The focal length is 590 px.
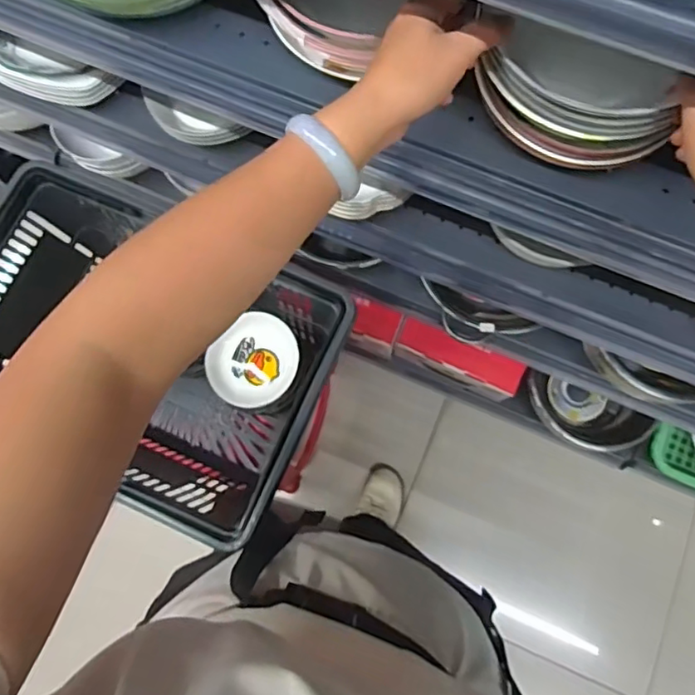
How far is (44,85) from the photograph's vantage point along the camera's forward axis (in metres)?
0.712

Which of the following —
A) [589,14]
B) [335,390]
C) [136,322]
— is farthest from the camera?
[335,390]

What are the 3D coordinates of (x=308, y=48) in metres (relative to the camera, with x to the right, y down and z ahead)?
(-0.031, -0.236, 0.445)

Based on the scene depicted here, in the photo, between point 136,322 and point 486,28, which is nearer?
point 136,322

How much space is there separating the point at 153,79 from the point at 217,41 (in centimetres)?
17.1

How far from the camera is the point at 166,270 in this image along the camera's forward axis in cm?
31.2

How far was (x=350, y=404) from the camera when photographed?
4.571 ft

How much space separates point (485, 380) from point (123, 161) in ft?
2.343

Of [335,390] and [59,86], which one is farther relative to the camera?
[335,390]

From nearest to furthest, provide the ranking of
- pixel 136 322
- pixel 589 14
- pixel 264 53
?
pixel 136 322 → pixel 589 14 → pixel 264 53

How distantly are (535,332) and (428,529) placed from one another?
0.612 meters

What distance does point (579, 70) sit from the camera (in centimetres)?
38.4

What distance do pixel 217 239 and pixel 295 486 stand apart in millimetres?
1016

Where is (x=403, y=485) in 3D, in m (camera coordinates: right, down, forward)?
(0.121, 0.292, 1.292)

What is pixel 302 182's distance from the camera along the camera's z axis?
33.3 cm

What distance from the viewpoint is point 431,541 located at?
4.257 ft

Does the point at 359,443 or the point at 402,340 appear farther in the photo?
the point at 359,443

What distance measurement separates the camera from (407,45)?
340 millimetres

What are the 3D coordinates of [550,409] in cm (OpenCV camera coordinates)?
(40.8, 12.2, 117.5)

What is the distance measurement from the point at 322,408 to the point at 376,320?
0.265 m

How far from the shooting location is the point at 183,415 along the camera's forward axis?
3.031 feet

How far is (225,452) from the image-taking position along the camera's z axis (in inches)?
35.92

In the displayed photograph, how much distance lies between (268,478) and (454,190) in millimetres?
380
